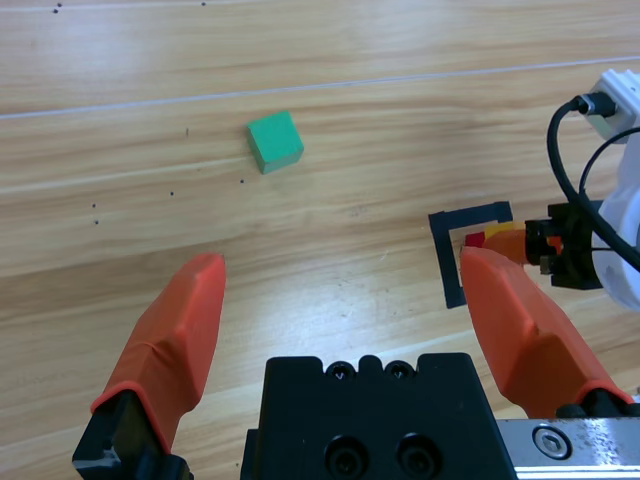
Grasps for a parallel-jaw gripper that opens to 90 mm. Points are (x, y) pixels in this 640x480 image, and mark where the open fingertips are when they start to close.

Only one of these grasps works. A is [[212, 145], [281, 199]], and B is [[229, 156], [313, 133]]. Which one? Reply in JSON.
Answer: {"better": "B", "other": "slips"}

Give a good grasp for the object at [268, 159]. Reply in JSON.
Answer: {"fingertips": [[243, 159], [301, 136]]}

